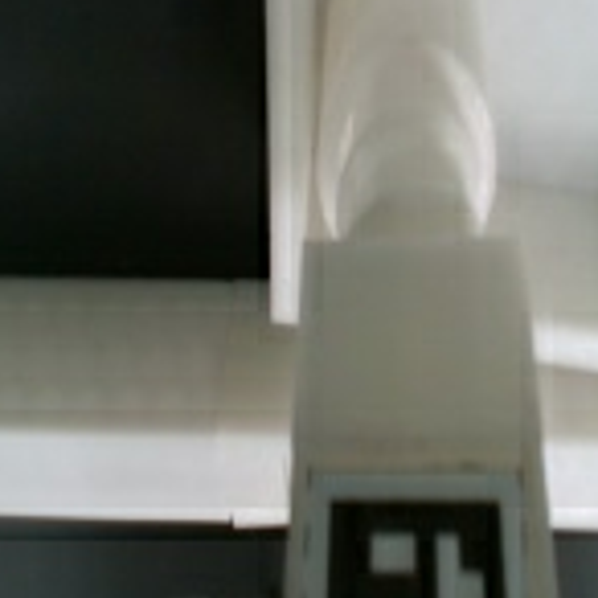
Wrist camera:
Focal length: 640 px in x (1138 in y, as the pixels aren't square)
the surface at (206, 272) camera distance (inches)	7.0
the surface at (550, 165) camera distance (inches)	5.7
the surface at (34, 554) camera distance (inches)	9.8
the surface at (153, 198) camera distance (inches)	6.7
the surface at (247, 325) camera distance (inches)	6.7
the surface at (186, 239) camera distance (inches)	6.8
